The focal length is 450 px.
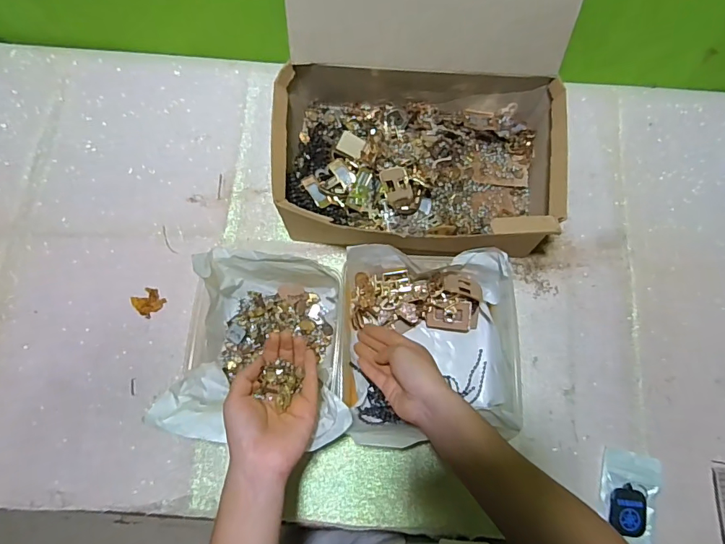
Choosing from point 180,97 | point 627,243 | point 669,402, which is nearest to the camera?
point 669,402

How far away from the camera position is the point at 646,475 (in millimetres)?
499

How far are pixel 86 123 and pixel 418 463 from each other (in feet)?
2.060

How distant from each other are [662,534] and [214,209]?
659 mm

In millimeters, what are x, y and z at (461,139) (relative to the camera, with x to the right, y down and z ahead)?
(133, -177, 598)

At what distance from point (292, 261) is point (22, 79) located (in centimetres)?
48.7

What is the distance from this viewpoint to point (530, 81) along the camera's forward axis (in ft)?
1.785

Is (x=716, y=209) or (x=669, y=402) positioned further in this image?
(x=716, y=209)

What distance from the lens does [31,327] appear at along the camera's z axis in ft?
1.885

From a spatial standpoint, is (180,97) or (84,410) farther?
(180,97)

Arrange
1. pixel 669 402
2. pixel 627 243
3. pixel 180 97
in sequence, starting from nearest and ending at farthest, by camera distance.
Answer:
1. pixel 669 402
2. pixel 627 243
3. pixel 180 97

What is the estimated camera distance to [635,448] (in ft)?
1.691

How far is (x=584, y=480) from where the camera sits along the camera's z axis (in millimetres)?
502

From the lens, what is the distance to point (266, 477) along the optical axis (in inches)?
15.09

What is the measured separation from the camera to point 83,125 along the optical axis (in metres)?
0.642

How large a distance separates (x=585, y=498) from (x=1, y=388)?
2.263 feet

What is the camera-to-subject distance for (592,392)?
1.751 ft

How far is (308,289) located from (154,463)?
0.867 feet

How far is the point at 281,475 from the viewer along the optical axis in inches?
15.25

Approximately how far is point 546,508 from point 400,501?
0.198m

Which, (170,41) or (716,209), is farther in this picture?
(170,41)

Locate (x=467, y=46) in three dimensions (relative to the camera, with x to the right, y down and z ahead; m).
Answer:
(0.120, -0.257, 0.511)

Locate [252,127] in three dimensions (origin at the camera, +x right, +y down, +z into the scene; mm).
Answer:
(-153, -201, 640)
